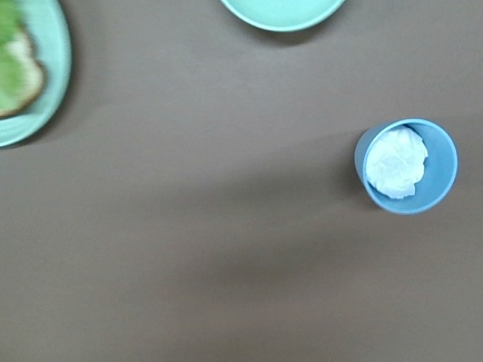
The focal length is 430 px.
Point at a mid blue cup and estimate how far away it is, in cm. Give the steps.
Location: (434, 186)
Edge pixels: (406, 119), (406, 214)
Span in the image = 214 - 119 = 95 px
Physical span ~ 9.0 cm
Distance from the camera = focal length * physical span / span in the image = 430 * 9.0 / 95 = 40.7 cm
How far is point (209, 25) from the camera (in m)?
0.42
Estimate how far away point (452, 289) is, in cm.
49.3
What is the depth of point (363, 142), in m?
0.41
